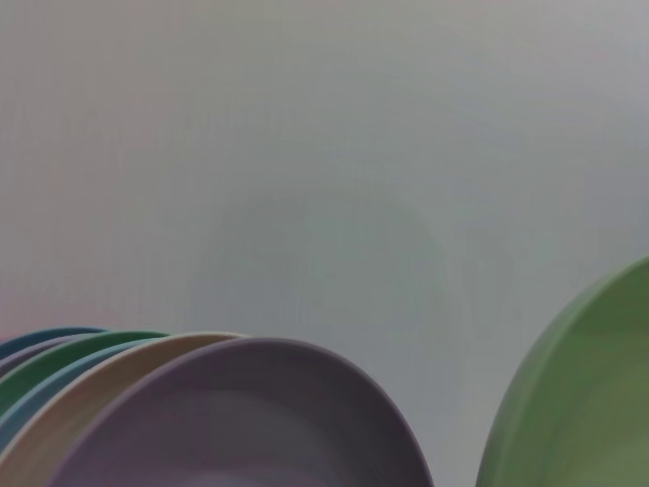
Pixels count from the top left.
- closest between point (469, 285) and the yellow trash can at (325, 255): Not in frame.
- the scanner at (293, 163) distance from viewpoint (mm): Not in this picture.
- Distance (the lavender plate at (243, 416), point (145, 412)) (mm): 42
